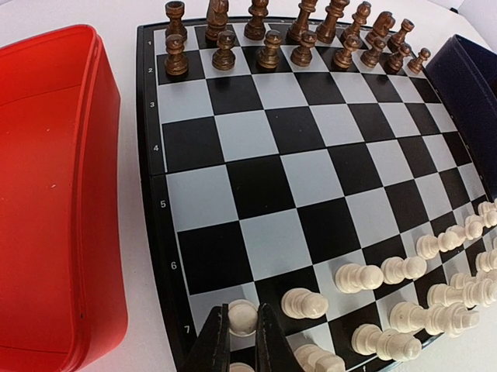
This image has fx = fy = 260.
[INFO] jaw tip to the white pawn seen at 394,345 distance: 2.7 inches
[INFO] required lateral move for the board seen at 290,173: Right
[INFO] the board along-axis distance ahead of gripper: 2.9 inches
[INFO] Aim at the board image vertical direction: Up
